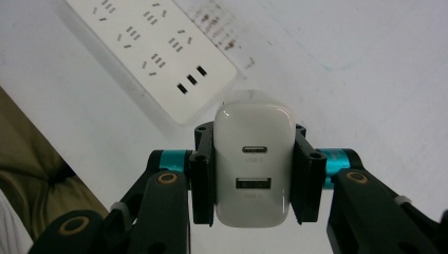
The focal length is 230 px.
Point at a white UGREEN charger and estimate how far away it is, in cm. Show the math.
Position in the image: (254, 126)
Edge pixels: (216, 158), (292, 158)
Span in the image = 292 - 216 = 76 px
Real span ≈ 3.0 cm
Depth = focal length · real span / span in the image = 230 · 3.0 / 76 = 9.1 cm
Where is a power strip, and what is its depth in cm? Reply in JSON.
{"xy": [182, 70], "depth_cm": 24.4}
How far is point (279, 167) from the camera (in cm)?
9.0
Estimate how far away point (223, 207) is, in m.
0.09
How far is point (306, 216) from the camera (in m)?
0.08
